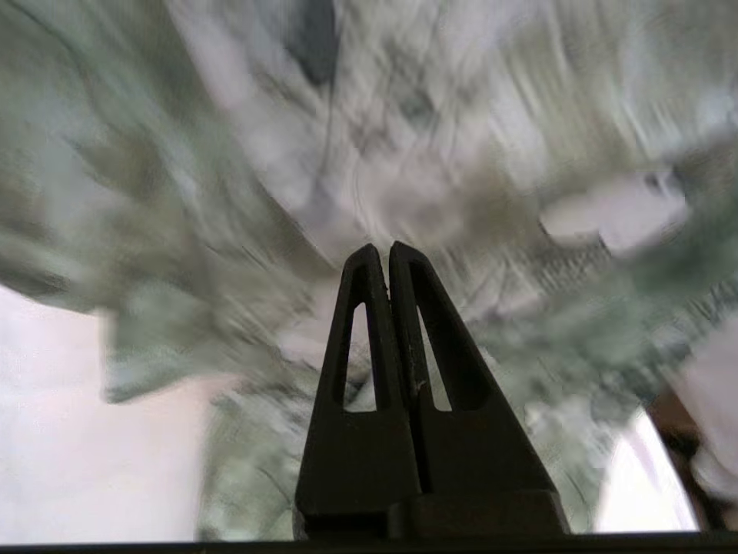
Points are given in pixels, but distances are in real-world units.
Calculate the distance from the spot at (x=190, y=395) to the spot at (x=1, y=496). 0.126 m.
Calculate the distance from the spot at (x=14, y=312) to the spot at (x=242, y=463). 0.191 m.
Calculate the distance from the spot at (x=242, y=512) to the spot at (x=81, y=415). 0.128 m.
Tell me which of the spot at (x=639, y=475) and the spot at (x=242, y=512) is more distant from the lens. The spot at (x=639, y=475).
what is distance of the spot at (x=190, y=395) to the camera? 0.353 m.
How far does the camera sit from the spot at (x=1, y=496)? 0.294 m.
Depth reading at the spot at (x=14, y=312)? 0.333 m.
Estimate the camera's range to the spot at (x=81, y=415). 0.327 m.
